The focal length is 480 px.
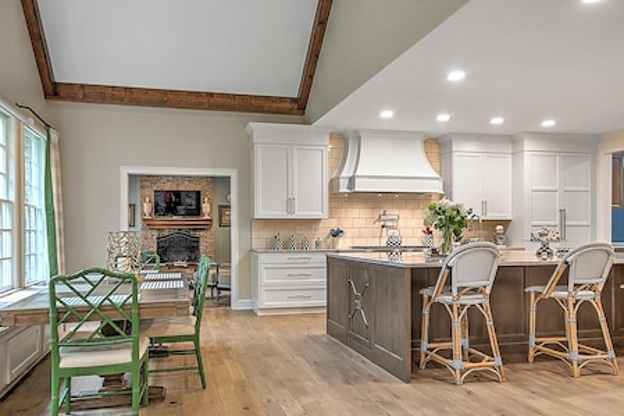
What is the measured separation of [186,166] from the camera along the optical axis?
6708 mm

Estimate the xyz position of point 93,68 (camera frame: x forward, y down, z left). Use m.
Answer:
(6.15, -1.77, 2.80)

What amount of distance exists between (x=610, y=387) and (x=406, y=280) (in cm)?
162

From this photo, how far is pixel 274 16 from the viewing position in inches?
238

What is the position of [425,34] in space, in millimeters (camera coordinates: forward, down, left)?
(3701, -1289, -844)

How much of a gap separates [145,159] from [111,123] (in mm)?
646

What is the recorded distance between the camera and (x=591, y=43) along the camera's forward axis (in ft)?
12.8

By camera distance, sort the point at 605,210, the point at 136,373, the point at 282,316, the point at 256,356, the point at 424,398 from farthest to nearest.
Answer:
the point at 605,210, the point at 282,316, the point at 256,356, the point at 424,398, the point at 136,373

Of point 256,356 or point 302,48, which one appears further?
point 302,48

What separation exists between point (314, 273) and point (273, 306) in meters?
0.73

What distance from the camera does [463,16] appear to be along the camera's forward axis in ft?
11.1

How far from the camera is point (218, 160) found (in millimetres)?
6832

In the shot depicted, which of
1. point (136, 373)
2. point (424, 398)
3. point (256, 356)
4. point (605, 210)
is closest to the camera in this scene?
point (136, 373)

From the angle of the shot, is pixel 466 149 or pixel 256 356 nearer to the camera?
pixel 256 356

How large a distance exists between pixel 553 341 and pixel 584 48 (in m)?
2.39

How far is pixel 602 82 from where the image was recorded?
16.1 feet

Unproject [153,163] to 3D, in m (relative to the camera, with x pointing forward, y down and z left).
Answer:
(6.59, -0.61, 2.19)

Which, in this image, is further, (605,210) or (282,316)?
(605,210)

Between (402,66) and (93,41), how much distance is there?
386cm

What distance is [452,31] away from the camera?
3632 millimetres

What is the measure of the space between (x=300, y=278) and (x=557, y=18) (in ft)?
13.9

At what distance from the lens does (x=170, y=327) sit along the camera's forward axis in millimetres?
3485

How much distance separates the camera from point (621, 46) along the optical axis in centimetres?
396
